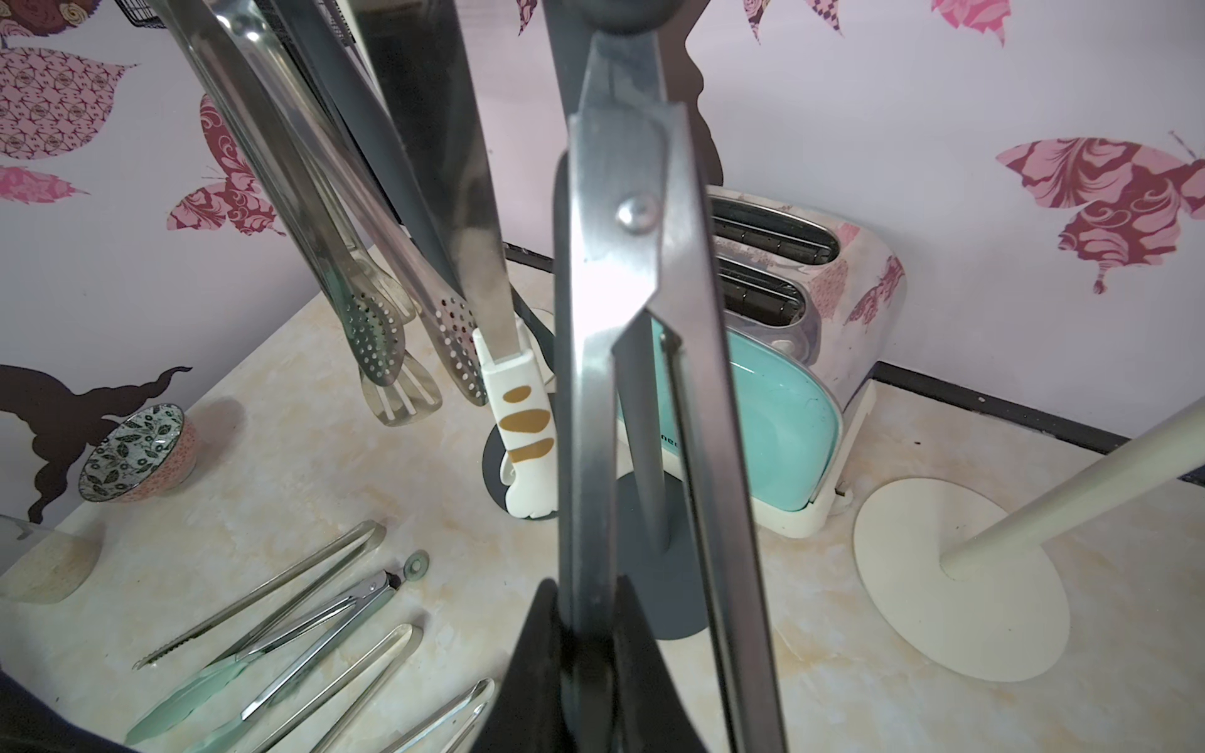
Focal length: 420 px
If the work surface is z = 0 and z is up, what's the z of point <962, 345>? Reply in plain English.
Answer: Relative to the work surface, the height of point <962, 345> is 25 mm.
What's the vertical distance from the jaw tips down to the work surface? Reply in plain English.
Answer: The tool tip's height over the work surface is 305 mm.
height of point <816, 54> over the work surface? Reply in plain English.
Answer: Measured up from the work surface, point <816, 54> is at 255 mm.
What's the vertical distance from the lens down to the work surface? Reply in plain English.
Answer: The camera is 410 mm above the work surface.
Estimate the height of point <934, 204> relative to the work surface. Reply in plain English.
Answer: Relative to the work surface, the height of point <934, 204> is 152 mm.
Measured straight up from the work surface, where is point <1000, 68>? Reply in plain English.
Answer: Relative to the work surface, the height of point <1000, 68> is 249 mm.
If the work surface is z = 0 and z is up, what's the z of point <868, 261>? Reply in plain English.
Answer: Measured up from the work surface, point <868, 261> is at 186 mm.
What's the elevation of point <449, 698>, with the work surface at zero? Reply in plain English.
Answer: Relative to the work surface, the height of point <449, 698> is 0 mm.
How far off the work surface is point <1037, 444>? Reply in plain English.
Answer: Measured up from the work surface, point <1037, 444> is at 0 mm.
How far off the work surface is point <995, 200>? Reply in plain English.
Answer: Relative to the work surface, the height of point <995, 200> is 163 mm.
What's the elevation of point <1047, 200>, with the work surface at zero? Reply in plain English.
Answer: Point <1047, 200> is 167 mm above the work surface.
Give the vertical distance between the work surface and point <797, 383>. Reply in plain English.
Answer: Point <797, 383> is 183 mm above the work surface.
